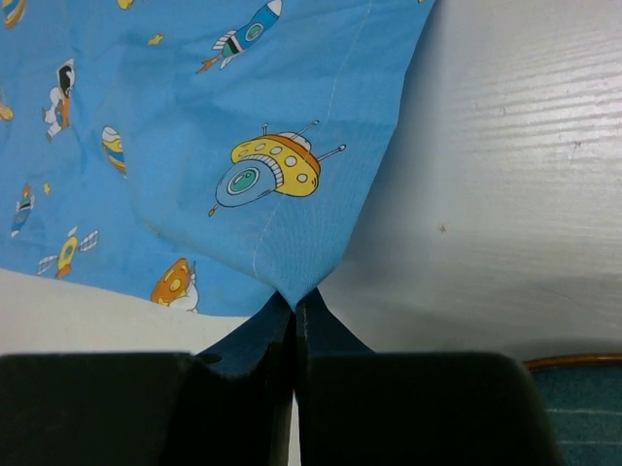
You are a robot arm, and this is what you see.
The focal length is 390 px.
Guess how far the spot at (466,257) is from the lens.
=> 15.9 centimetres.
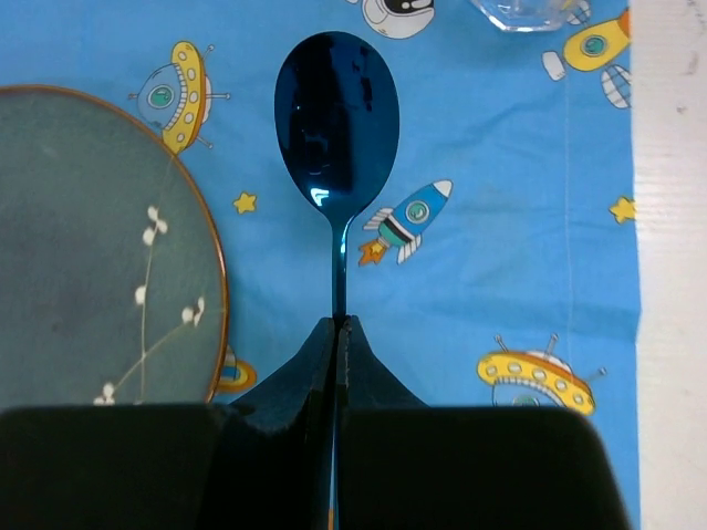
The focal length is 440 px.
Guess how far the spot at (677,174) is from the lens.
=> 20.4 centimetres.
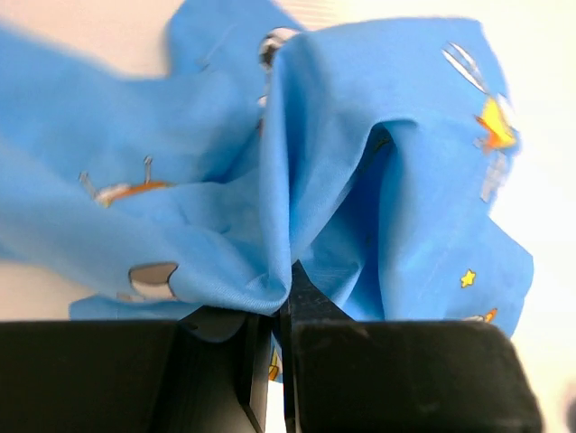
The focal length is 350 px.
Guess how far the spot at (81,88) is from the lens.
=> 17.3 centimetres.
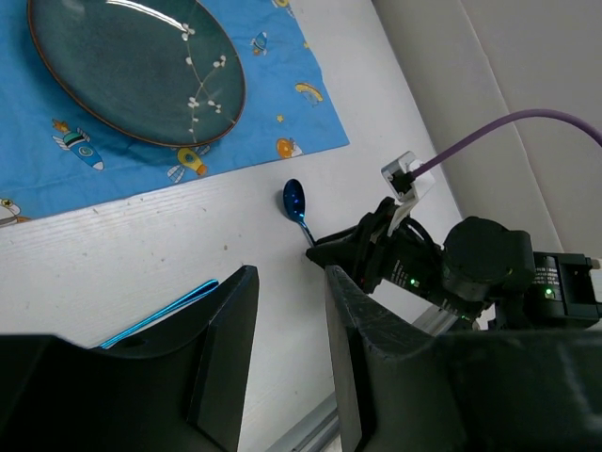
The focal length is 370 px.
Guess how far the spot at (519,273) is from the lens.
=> 30.2 centimetres.
